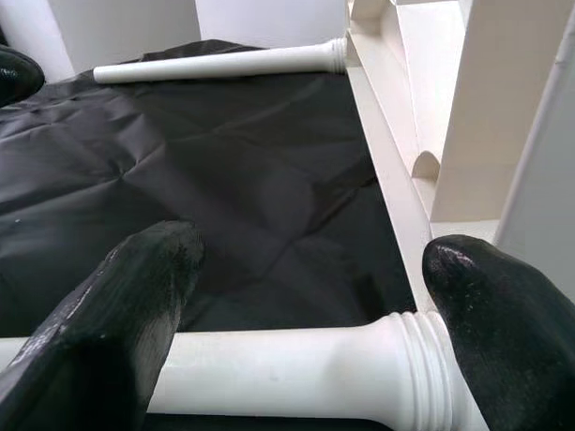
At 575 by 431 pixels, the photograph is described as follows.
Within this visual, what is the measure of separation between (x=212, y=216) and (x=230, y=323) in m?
0.092

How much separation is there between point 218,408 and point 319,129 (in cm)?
29.2

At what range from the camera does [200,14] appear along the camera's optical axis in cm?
77.1

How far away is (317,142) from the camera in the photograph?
0.360 metres

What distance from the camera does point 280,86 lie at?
1.564 ft

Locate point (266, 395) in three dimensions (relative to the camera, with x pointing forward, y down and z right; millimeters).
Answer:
(137, 64, -8)

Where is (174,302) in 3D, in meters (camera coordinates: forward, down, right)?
(0.081, 0.018, -0.024)

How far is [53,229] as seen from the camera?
10.86 inches

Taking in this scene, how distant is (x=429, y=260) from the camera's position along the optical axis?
0.320 ft

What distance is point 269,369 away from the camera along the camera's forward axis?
0.452ft

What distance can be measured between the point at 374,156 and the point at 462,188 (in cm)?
14.6

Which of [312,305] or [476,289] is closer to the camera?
[476,289]

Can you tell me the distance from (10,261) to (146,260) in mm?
238

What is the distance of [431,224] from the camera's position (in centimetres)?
16.1

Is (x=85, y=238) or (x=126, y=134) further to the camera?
(x=126, y=134)

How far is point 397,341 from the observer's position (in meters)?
0.131

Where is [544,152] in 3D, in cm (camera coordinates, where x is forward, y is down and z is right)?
(9.0, -1.5, 6.0)

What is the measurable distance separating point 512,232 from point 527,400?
0.051 meters

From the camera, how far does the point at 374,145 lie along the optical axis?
298 mm

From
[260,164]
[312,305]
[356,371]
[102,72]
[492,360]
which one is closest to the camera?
[492,360]

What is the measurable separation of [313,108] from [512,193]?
0.345 m

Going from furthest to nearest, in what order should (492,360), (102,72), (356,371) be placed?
1. (102,72)
2. (356,371)
3. (492,360)
